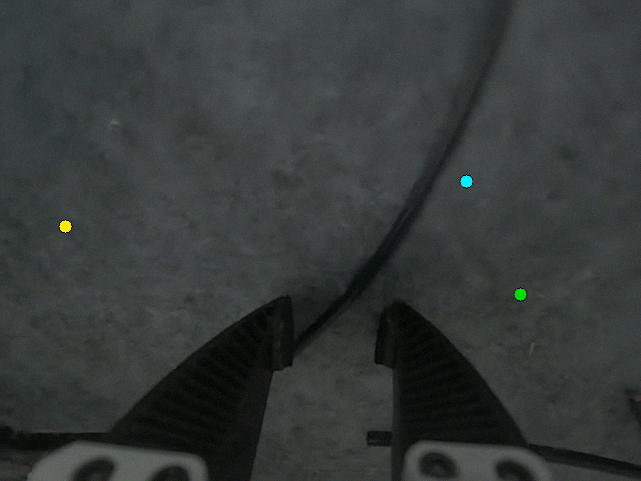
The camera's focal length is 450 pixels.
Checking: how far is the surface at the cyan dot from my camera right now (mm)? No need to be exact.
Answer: 112 millimeters.
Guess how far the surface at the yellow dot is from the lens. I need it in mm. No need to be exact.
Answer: 128 millimeters.
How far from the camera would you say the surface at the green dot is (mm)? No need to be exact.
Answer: 127 millimeters.
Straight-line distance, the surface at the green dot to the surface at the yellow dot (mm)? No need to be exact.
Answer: 128 millimeters.
